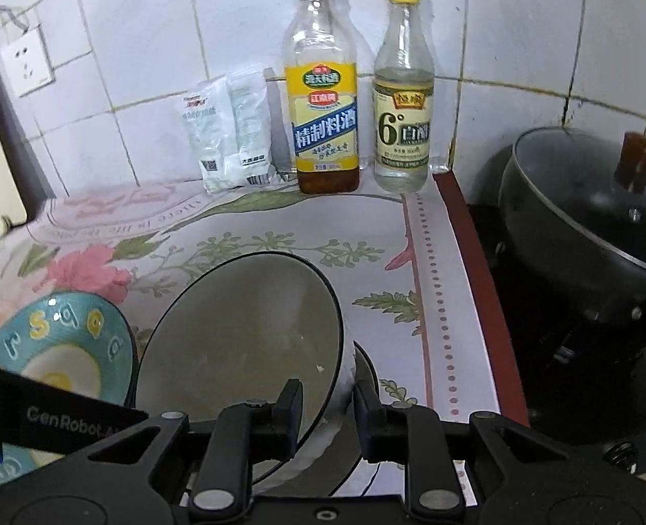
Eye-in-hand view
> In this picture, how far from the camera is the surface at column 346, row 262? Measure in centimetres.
37.1
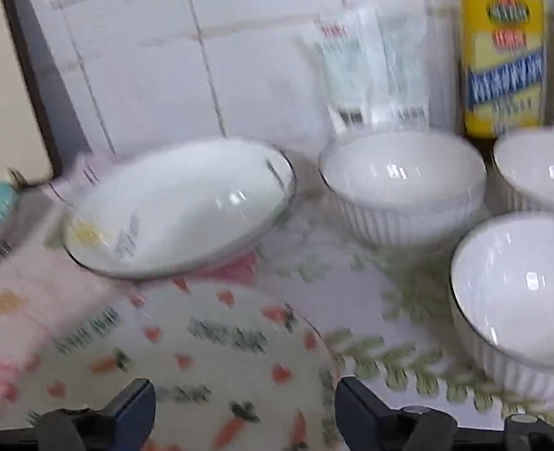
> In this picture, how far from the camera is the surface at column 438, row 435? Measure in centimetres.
8.2
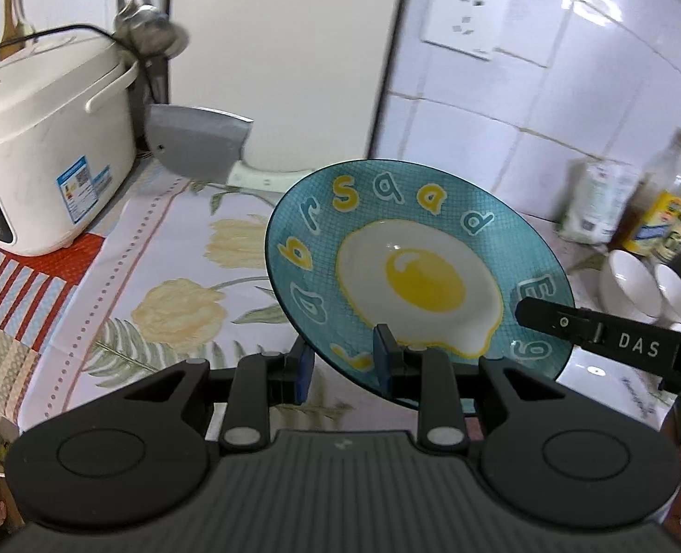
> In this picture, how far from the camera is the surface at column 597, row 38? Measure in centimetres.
25.8
